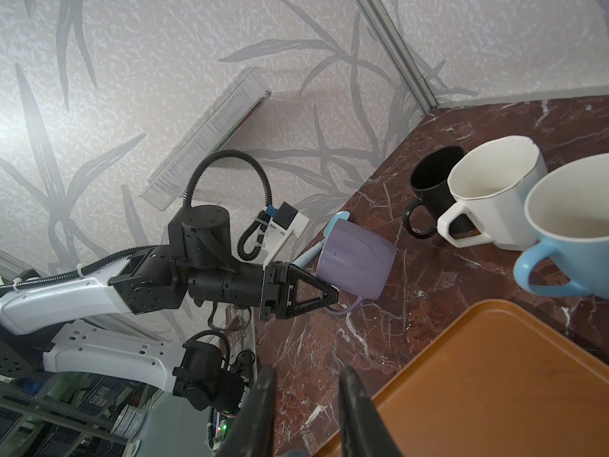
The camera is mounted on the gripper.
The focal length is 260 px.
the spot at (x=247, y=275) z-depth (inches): 13.7
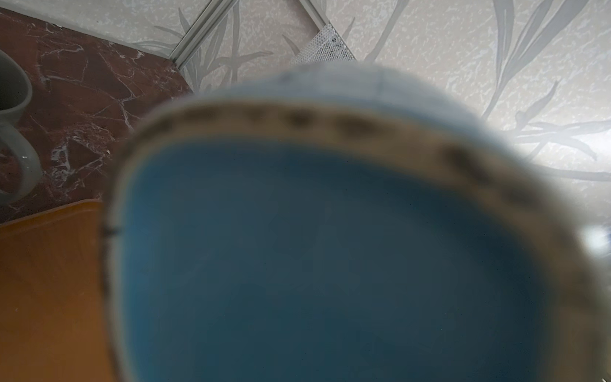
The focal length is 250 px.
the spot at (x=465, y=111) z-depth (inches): 24.0
